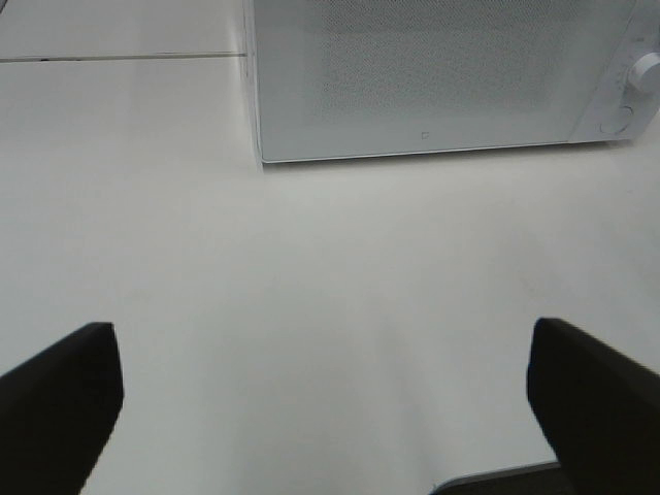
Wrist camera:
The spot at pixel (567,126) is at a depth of 21.6 in.
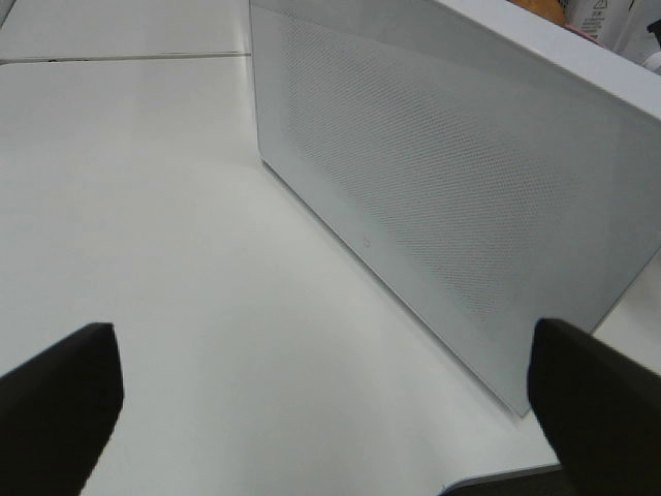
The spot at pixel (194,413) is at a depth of 14.4 in.
